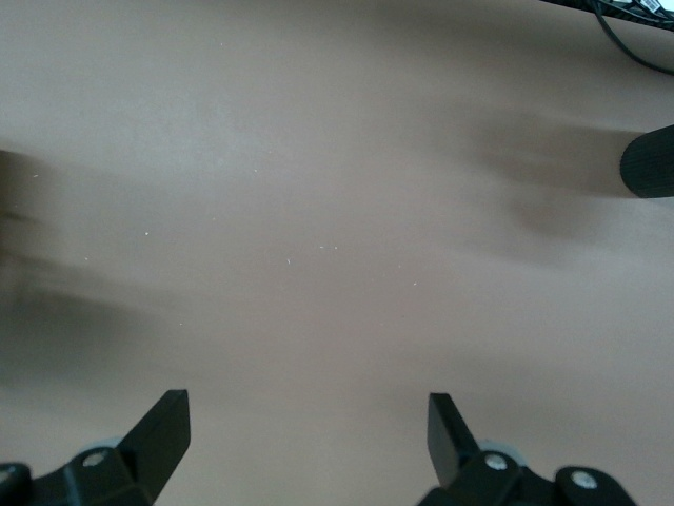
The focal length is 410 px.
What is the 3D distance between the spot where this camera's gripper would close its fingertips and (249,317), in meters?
0.483

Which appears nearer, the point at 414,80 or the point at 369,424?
the point at 414,80

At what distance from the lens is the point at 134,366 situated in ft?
2.088

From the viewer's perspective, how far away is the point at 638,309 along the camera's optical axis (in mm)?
617

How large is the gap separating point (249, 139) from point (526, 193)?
0.421m

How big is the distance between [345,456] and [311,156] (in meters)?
0.471

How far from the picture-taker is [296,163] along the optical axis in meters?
0.608

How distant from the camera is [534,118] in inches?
23.53

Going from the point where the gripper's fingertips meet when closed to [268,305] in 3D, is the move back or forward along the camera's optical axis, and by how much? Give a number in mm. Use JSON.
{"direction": "forward", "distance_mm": 462}

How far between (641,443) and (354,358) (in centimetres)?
47.1

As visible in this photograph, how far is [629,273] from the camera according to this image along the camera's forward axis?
61.3cm

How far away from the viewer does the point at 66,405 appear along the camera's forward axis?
25.32 inches

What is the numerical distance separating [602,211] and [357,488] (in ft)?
1.882

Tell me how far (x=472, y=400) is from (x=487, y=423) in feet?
0.147

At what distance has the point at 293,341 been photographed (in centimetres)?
62.9

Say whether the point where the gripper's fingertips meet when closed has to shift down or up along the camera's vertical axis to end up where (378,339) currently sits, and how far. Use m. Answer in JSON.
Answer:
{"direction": "down", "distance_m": 0.071}

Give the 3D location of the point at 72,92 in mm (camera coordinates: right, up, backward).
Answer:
(-401, 243, -604)

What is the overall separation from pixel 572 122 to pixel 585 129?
0.069ft

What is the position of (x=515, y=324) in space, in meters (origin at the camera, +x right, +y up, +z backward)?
(0.269, -0.106, -0.622)

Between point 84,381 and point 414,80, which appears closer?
point 414,80

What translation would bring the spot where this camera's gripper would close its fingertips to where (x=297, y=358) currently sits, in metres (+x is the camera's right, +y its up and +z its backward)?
(-0.054, -0.102, -0.468)

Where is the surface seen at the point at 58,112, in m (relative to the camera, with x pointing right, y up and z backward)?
(-0.423, 0.214, -0.607)

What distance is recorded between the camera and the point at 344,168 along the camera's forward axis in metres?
0.607

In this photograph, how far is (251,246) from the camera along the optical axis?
24.36 inches
